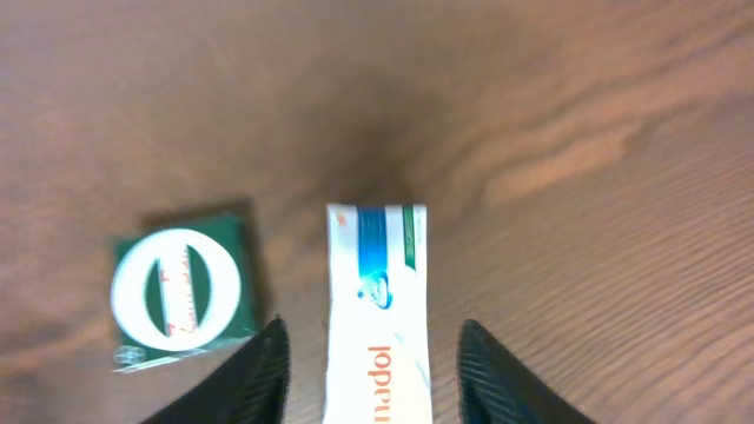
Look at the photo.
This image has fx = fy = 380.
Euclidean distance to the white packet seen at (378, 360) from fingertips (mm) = 85
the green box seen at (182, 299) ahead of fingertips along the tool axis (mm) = 75
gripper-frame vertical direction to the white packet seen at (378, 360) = down
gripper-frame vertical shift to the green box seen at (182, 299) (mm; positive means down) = 43
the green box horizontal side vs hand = left
